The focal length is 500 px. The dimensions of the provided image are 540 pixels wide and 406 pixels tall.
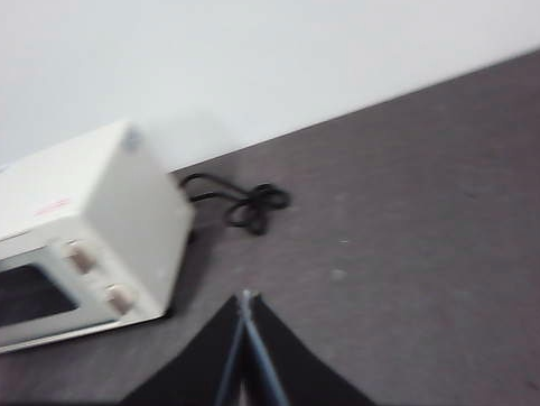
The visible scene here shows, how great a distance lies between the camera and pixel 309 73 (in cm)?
82.3

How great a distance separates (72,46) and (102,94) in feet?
0.30

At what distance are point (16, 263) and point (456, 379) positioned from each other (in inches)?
18.25

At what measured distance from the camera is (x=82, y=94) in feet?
2.84

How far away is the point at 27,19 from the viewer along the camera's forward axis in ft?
2.58

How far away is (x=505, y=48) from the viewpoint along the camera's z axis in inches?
30.90

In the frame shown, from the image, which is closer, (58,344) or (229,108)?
(58,344)

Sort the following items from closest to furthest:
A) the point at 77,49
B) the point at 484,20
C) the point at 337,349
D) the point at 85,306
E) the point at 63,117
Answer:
the point at 337,349, the point at 85,306, the point at 484,20, the point at 77,49, the point at 63,117

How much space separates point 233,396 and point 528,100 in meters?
0.71

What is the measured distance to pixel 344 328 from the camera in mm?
532

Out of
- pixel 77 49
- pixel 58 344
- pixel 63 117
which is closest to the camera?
pixel 58 344

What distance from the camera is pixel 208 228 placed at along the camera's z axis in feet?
2.52

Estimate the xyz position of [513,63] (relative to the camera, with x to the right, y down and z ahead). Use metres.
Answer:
(0.362, -0.208, 0.776)

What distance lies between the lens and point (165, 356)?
599 millimetres

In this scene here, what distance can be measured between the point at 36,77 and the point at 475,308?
758mm

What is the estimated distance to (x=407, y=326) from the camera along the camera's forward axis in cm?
50.4

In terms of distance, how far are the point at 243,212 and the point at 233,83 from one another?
233 mm

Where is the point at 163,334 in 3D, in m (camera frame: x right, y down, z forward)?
(-0.135, 0.166, 0.630)

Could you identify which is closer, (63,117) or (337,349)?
(337,349)

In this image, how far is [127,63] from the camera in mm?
824

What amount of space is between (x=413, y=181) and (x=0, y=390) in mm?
617

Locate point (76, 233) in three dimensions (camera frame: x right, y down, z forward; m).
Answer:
(-0.198, 0.032, 0.510)

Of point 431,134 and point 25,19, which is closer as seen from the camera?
point 431,134
